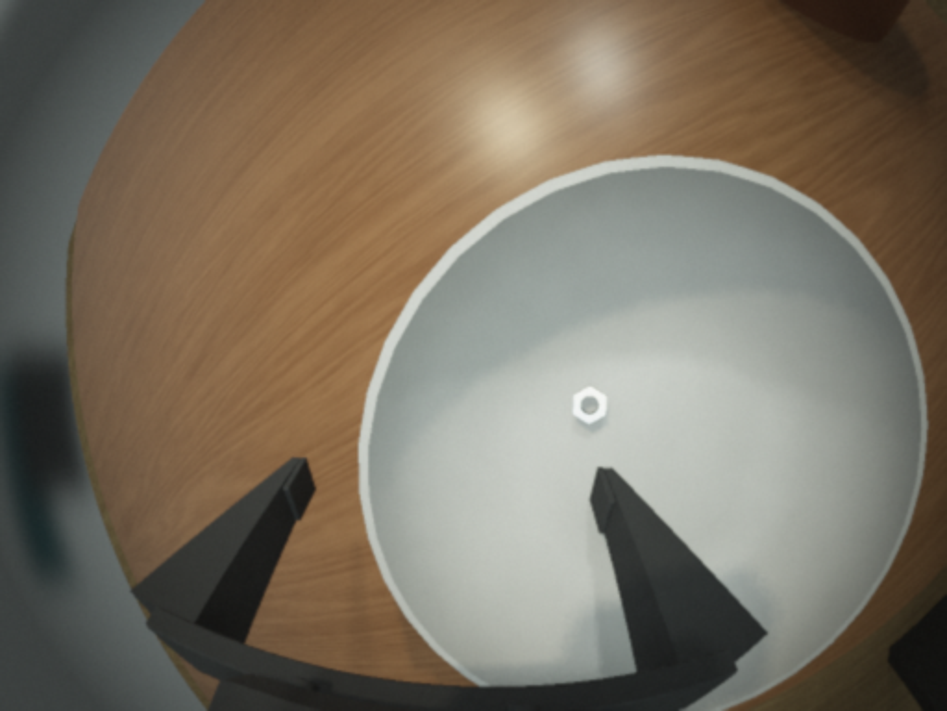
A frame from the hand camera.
1. In the end effector's frame, what displacement reaches the nut at x=583, y=413 in centimetres?
right: 4.0, up: 1.8, forward: 1.1
2. In the end effector's frame, what displacement reaches pixel x=320, y=265 in centimetres?
left: 6.1, up: 5.4, forward: 7.0
3. In the end effector's frame, what displacement reaches the bowl at x=698, y=419 in centimetres?
right: 7.8, up: 1.9, forward: 0.5
4. In the end effector's frame, what displacement reaches pixel x=187, y=356 in centimetres?
left: 17.6, up: 0.2, forward: 8.6
5. How far forward is pixel x=165, y=371, measured from the fingertips along where the gripper points in centimetres?
9.2
6. How far across, left or right, is pixel x=165, y=371 from the jaws in centimetres?
left: 21.2
